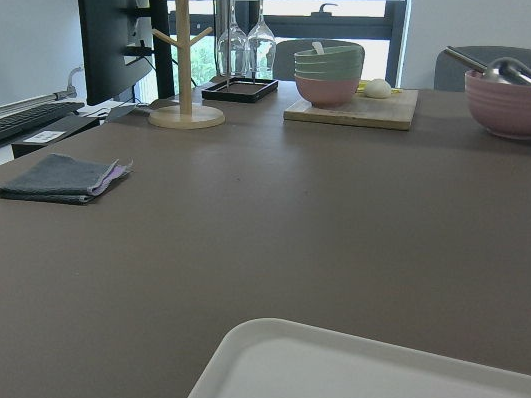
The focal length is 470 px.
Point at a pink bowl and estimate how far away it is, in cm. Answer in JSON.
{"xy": [517, 112], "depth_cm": 73.1}
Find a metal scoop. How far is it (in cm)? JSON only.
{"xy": [504, 70], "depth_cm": 78.6}
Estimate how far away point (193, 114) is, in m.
0.883
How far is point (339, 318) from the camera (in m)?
0.351
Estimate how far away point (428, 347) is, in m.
0.322
